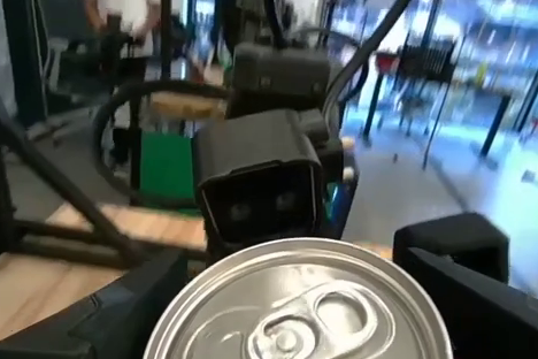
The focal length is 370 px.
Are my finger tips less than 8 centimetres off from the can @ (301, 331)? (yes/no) Yes.
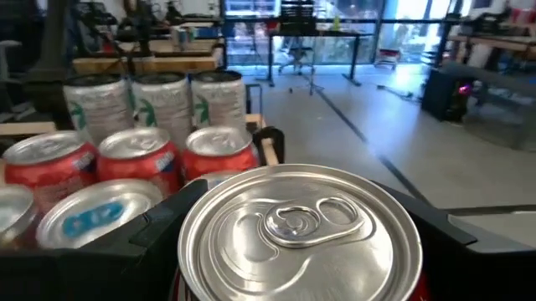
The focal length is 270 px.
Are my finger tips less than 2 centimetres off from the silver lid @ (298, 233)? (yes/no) No.
